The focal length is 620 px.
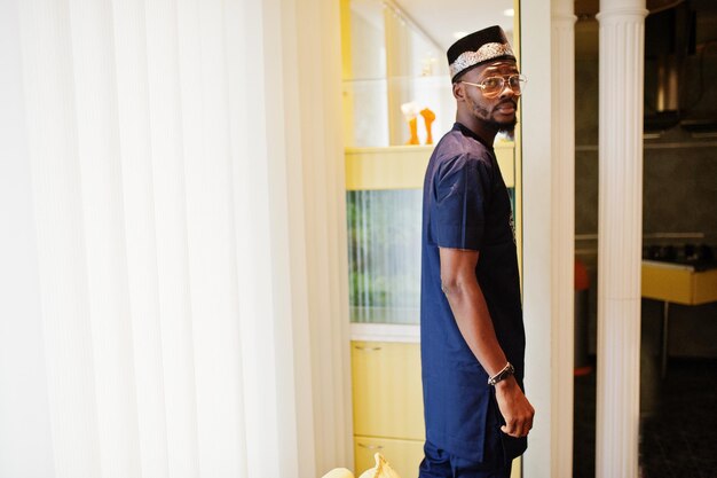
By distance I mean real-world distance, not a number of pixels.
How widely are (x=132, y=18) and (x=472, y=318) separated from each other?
977 millimetres

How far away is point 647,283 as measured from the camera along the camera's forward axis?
4.13 meters

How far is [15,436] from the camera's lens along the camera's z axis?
106 centimetres

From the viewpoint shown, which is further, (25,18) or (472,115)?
(472,115)

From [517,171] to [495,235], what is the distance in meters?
0.66

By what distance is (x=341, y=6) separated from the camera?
8.06 feet

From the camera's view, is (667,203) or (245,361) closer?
(245,361)

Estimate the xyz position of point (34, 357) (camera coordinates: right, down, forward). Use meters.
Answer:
(-0.56, 0.20, 1.08)

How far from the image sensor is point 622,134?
2.17m

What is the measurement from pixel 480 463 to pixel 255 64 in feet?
3.94

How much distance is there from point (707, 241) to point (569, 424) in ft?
8.92

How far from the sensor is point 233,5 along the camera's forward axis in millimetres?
1596

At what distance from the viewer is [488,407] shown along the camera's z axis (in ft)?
5.02

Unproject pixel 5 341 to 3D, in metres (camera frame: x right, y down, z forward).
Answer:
(-0.59, 0.17, 1.05)

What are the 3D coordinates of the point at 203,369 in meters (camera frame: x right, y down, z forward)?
(-0.38, 0.32, 1.51)

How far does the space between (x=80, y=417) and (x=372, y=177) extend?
4.61ft

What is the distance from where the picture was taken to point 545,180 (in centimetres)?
210

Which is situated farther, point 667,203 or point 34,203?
point 667,203

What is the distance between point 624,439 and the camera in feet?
7.57

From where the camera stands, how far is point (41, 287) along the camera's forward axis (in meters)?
1.08

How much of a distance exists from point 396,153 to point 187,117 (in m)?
1.00

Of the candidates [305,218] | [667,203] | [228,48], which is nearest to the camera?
[228,48]

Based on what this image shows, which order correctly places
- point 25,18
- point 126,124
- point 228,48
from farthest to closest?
point 228,48, point 126,124, point 25,18
